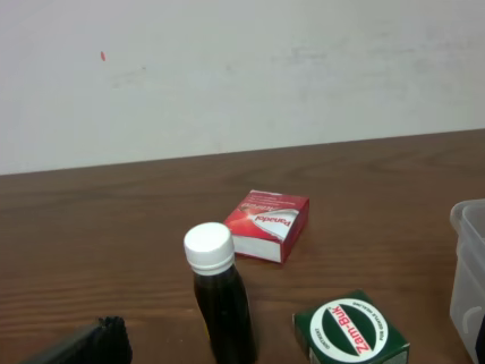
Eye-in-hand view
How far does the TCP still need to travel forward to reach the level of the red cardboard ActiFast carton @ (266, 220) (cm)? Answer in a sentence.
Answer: It's 25.9cm.
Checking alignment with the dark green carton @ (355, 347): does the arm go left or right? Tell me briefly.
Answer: Right, judging by the image.
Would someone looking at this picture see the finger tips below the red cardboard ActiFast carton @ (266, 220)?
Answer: Yes.
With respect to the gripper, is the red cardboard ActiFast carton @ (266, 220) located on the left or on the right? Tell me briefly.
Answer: From what I can see, left.
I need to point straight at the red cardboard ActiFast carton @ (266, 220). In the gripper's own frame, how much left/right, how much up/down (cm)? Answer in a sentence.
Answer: To center the red cardboard ActiFast carton @ (266, 220) on the tool axis, the gripper moves 2.8cm left and 11.0cm down.
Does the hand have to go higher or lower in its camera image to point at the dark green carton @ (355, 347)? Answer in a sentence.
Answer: It has to go down to point at the dark green carton @ (355, 347).
